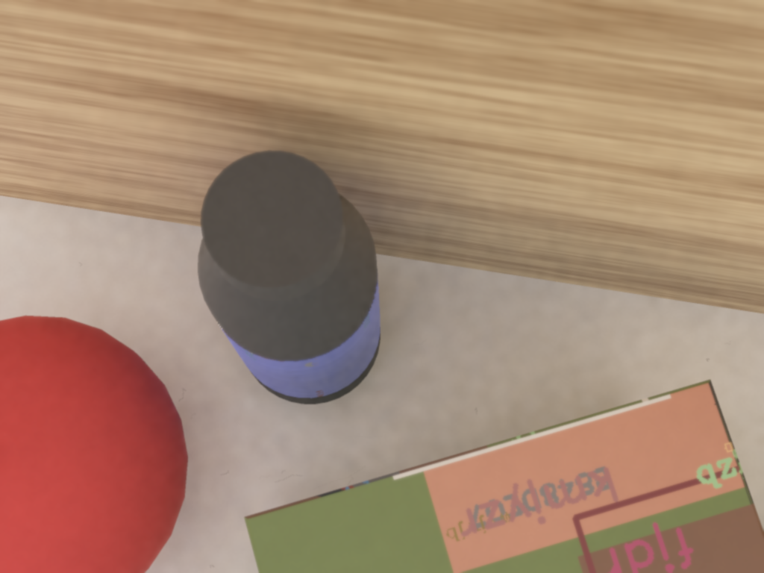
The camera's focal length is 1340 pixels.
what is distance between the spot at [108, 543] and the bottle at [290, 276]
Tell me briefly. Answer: Around 102 millimetres, point to point.
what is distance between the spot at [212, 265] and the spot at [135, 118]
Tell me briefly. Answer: Around 46 millimetres, point to point.
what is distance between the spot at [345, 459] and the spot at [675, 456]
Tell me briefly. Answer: Around 115 millimetres, point to point.
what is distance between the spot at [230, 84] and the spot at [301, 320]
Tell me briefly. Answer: Around 55 millimetres, point to point.
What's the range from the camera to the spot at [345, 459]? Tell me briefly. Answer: It's 404 millimetres away.
